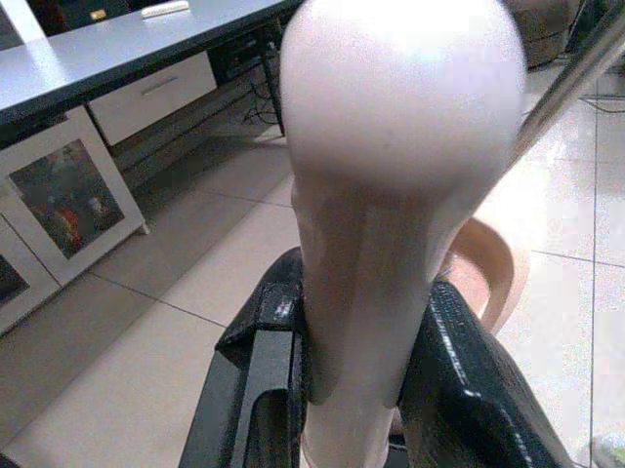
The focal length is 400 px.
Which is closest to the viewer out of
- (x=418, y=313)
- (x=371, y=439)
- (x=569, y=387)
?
(x=418, y=313)

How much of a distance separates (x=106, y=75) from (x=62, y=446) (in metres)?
0.78

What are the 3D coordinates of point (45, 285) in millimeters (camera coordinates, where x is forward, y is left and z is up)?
(1188, 810, -149)

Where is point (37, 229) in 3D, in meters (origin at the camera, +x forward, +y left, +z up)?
(1.135, 0.797, 0.018)

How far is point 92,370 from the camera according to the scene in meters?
0.98

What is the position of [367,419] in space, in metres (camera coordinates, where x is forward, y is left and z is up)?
(0.080, -0.011, -0.037)

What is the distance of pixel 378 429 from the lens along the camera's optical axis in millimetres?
88

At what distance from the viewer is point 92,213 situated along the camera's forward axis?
1.26 m

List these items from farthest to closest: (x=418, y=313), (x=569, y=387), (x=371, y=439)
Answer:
(x=569, y=387) → (x=371, y=439) → (x=418, y=313)

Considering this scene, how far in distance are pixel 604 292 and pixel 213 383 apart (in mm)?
1084

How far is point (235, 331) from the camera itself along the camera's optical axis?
2.64 inches

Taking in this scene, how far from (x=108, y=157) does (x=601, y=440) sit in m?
1.43

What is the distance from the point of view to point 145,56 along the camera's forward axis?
593 millimetres

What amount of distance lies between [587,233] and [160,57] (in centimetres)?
108.7

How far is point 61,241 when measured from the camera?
1.20 meters

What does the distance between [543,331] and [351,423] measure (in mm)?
933

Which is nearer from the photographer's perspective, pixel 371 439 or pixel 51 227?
pixel 371 439

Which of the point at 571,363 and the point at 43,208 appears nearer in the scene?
the point at 571,363

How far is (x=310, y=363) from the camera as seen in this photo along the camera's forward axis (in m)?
0.07

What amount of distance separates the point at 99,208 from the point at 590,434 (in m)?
1.39

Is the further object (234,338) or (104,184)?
(104,184)

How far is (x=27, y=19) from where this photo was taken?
3.303 feet

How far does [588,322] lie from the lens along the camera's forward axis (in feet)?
2.80
